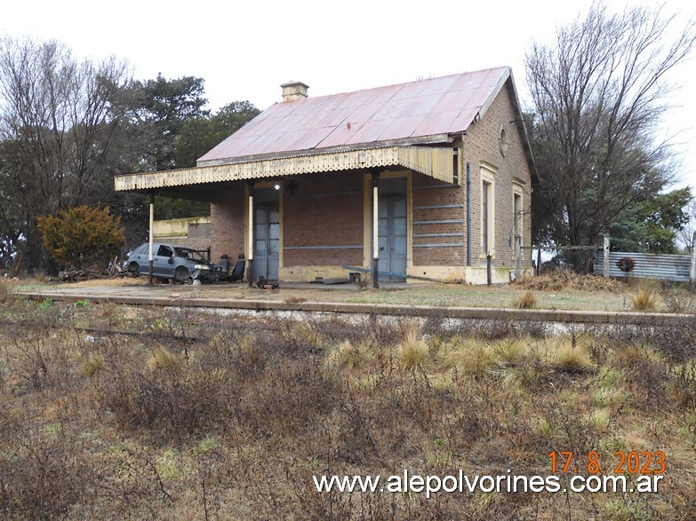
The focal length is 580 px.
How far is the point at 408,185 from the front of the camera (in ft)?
50.2

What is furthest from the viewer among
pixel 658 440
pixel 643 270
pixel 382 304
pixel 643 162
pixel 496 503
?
pixel 643 162

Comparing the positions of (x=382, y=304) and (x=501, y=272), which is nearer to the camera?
(x=382, y=304)

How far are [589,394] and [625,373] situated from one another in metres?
0.53

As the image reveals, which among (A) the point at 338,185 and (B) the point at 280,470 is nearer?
(B) the point at 280,470

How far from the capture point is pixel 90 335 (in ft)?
25.9

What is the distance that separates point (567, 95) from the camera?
19.1 meters

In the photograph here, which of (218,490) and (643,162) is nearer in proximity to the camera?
(218,490)

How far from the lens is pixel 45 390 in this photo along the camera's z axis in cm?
540

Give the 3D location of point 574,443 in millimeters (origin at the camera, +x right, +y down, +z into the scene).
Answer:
(1398, 1129, 3557)

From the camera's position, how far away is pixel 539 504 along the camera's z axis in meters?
2.99

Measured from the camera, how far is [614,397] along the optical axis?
4.34 metres

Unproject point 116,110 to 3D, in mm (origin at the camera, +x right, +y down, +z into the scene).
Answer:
(-10025, -6491, 24922)

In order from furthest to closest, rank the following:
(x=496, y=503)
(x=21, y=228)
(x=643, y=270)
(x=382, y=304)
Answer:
(x=21, y=228) > (x=643, y=270) > (x=382, y=304) > (x=496, y=503)

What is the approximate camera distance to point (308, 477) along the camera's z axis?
3209mm

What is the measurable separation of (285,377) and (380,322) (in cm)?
249

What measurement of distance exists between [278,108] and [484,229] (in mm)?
9038

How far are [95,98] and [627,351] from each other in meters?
24.1

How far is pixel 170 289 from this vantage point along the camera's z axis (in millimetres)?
13398

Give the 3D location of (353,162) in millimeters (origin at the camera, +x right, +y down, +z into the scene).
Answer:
(112, -2062, 12164)

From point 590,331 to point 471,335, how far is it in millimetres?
1308

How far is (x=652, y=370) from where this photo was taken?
4.72 meters

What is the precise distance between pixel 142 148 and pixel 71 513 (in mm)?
28370
